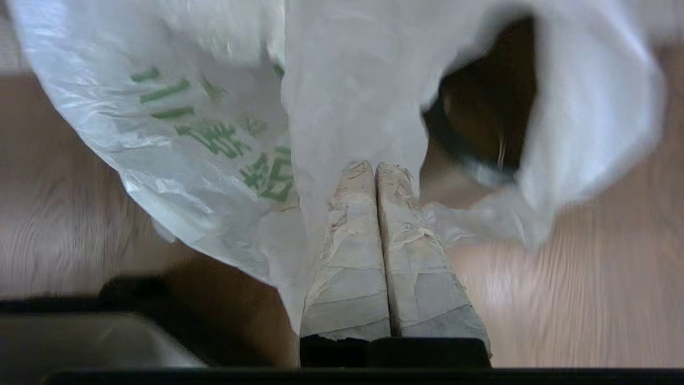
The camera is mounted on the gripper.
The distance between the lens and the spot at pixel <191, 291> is 60.8cm.
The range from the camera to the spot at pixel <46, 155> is 62.0cm.
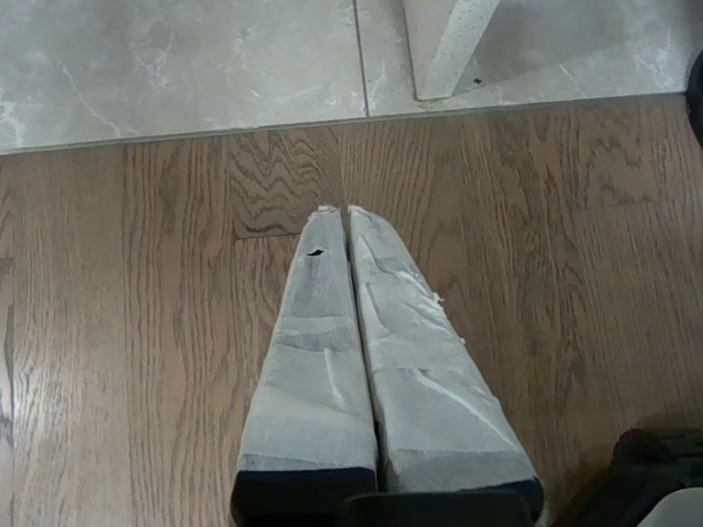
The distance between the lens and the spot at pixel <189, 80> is 66.8cm.
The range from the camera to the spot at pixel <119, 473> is 58.3cm.
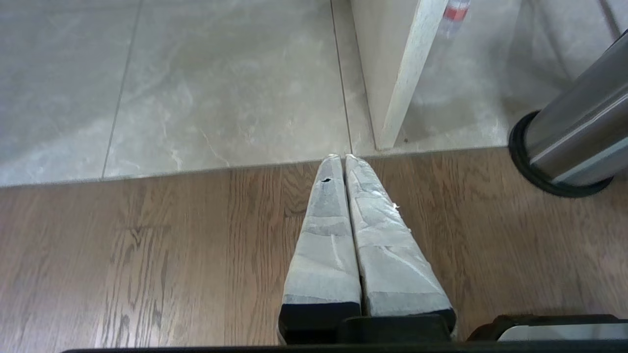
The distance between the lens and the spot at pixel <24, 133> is 82.8cm.
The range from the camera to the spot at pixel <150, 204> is 73.7cm.
